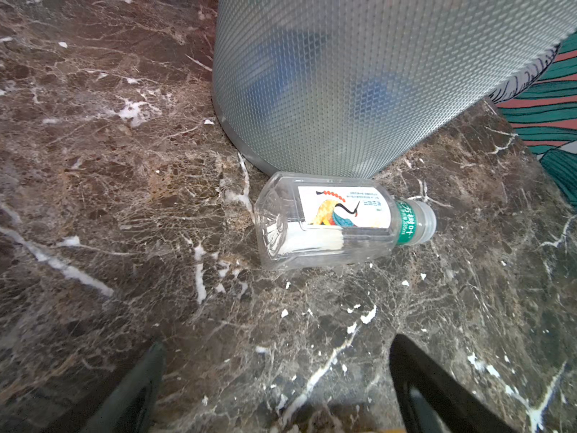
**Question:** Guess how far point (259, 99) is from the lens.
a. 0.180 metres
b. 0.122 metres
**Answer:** a

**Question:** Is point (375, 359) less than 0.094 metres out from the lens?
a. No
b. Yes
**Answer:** a

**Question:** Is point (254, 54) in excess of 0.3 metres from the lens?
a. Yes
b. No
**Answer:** b

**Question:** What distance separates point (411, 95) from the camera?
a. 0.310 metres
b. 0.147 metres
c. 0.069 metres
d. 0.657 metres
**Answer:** b

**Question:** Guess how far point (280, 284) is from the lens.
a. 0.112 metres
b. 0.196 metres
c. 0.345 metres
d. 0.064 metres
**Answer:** b

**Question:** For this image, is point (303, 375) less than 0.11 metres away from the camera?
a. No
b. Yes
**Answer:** a

